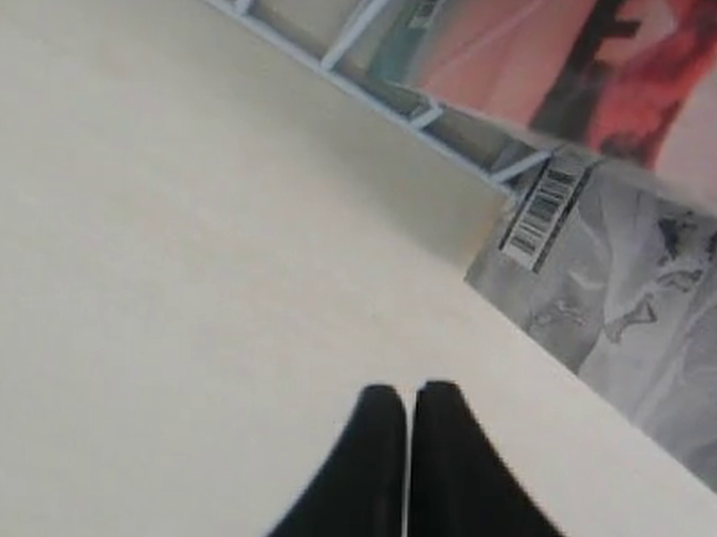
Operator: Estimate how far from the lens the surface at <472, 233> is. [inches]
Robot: ~11.7 inches
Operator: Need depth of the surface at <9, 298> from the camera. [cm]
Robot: ~28.5 centimeters
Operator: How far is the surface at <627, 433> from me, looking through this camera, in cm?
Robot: ~31.9 centimeters
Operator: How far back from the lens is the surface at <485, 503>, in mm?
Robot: ~87 millimeters
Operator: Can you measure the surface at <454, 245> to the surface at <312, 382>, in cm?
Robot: ~6.6 centimeters
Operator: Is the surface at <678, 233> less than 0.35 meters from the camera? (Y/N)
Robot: Y
